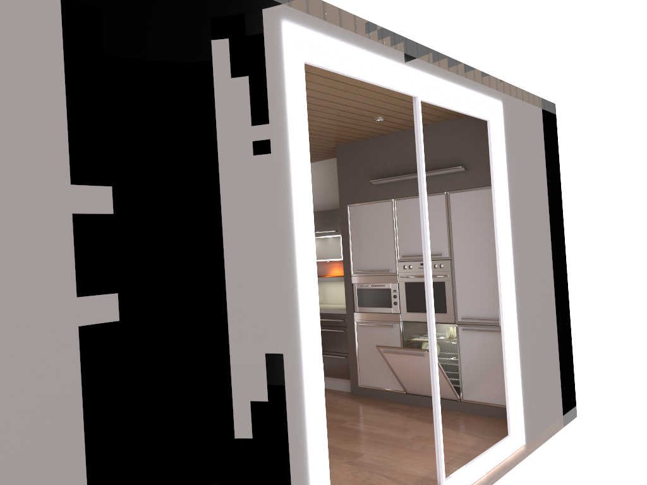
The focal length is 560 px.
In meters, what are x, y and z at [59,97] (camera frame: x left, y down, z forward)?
(0.83, -0.46, 1.77)

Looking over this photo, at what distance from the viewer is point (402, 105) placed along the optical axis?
453 cm

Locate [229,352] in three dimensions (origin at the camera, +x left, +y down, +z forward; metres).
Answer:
(0.37, 0.43, 2.21)

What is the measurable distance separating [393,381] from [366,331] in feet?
1.90

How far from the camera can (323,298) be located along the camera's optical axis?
7.06 metres

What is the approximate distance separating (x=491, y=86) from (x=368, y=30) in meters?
1.51

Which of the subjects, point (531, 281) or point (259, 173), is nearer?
point (259, 173)

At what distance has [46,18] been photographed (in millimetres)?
1754

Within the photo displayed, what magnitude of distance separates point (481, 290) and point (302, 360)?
2.91m

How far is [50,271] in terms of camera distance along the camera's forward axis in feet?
5.63

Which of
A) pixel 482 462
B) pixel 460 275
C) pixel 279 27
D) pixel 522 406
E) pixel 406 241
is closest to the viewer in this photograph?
pixel 279 27

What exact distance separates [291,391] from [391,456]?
6.81ft

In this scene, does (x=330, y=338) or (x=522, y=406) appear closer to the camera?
(x=522, y=406)

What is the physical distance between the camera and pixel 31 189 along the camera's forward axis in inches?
66.6

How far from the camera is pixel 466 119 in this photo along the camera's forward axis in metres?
5.05

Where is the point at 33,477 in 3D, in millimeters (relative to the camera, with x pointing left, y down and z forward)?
(852, 693, 1649)

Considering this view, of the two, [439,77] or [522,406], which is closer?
[439,77]

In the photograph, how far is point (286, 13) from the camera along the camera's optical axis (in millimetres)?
2568

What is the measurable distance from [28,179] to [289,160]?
1.13 meters

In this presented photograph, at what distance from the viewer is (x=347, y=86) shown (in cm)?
389

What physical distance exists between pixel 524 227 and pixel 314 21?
261 cm

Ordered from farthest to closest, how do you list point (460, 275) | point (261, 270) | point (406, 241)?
point (406, 241), point (460, 275), point (261, 270)

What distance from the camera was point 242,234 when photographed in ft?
7.53
